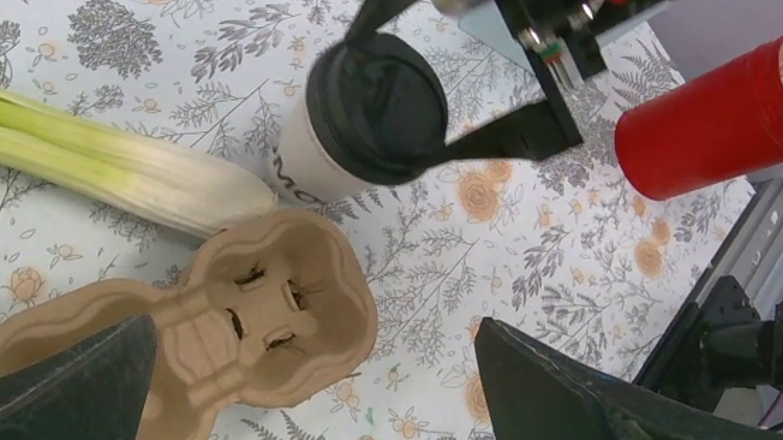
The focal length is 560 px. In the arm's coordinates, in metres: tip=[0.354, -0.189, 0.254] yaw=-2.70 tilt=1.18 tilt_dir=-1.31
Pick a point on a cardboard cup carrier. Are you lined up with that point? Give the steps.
Cardboard cup carrier: pixel (320, 275)
Going straight down, the gripper lands at: (193, 370)
Gap right in the picture: about 0.077 m
Gap up in the picture: about 0.062 m
Picture right, in the arm's axes = (cos(yaw), sin(yaw)) = (cos(-2.70), sin(-2.70)) = (-0.904, -0.427)
Picture up, in the arm's axes = (-sin(yaw), cos(yaw)) = (0.427, -0.904)
Move = gap right * picture right + gap up * picture up = 0.077 * (-0.904, -0.427) + 0.062 * (0.427, -0.904) = (-0.043, -0.089) m
New position = tip + move = (0.354, -0.189) + (-0.043, -0.089) = (0.311, -0.278) m
Length of the move = sqrt((-0.043)^2 + (-0.089)^2) = 0.099 m
Lined up (within 0.02 m)? 0.099 >= 0.02, so no
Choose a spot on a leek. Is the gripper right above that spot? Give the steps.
Leek: pixel (93, 160)
Going straight down, the gripper lands at: (193, 370)
Gap right in the picture: about -0.060 m
Gap up in the picture: about 0.123 m
Picture right, in the arm's axes = (cos(yaw), sin(yaw)) = (cos(-2.70), sin(-2.70)) = (-0.904, -0.427)
Picture up, in the arm's axes = (-sin(yaw), cos(yaw)) = (0.427, -0.904)
Move = gap right * picture right + gap up * picture up = -0.060 * (-0.904, -0.427) + 0.123 * (0.427, -0.904) = (0.107, -0.086) m
New position = tip + move = (0.354, -0.189) + (0.107, -0.086) = (0.461, -0.275) m
Length of the move = sqrt(0.107^2 + (-0.086)^2) = 0.137 m
Lined up (within 0.02 m)? 0.137 >= 0.02, so no
